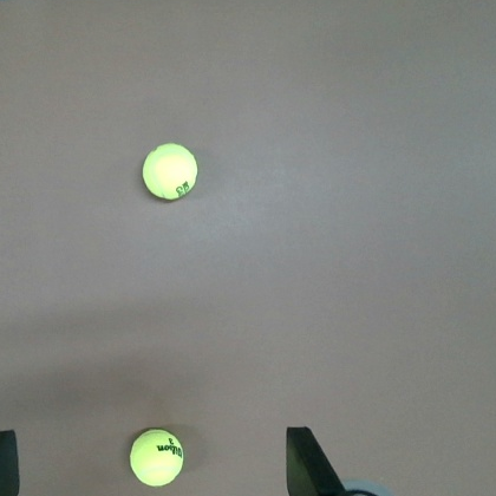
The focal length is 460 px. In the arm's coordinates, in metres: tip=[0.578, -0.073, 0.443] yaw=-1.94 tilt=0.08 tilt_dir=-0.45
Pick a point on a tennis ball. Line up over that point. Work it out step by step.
Tennis ball: at (157, 456)
Where the gripper would land: (169, 304)
Gap right in the picture ~ -0.016 m
Gap up in the picture ~ -0.179 m
Picture right, in the arm's axes = (cos(yaw), sin(yaw)) = (cos(-1.94), sin(-1.94)) = (-0.361, -0.933)
Picture up, in the arm's axes = (-sin(yaw), cos(yaw)) = (0.933, -0.361)
Move = gap right * picture right + gap up * picture up = -0.016 * (-0.361, -0.933) + (-0.179) * (0.933, -0.361) = (-0.161, 0.080) m
Target = tip + move = (0.578, -0.073) + (-0.161, 0.080) = (0.417, 0.007) m
Length of the move = sqrt((-0.161)**2 + 0.080**2) = 0.180 m
Already lined up (within 0.02 m)? 0.180 >= 0.02, so no
